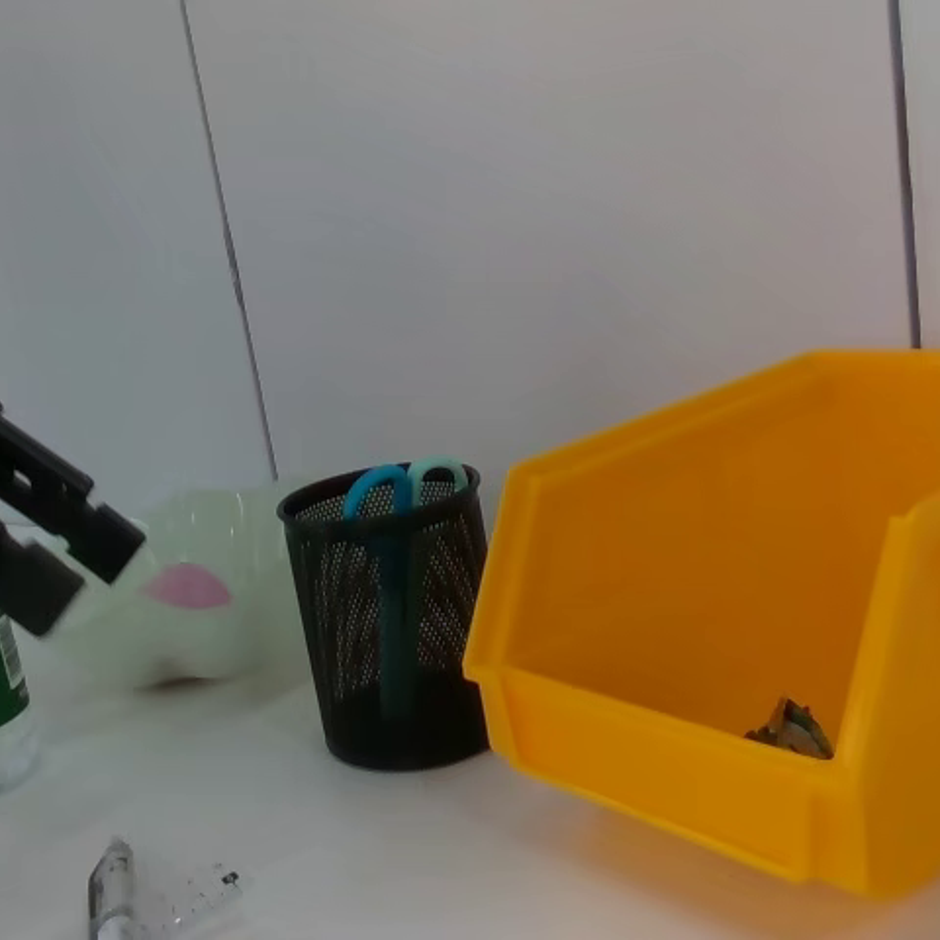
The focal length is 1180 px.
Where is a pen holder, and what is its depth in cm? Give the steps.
Pixel: (388, 582)
Opposite edges: (378, 491), (407, 768)
Span in pixels = sqrt((407 - 378)^2 + (768 - 491)^2) = 279 px
Physical span ≈ 10.8 cm
Distance from the camera = focal length * physical span / span in pixels = 1180 * 10.8 / 279 = 45.7 cm
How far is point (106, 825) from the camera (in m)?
0.466
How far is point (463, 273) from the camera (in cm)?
64.9
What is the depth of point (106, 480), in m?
0.911
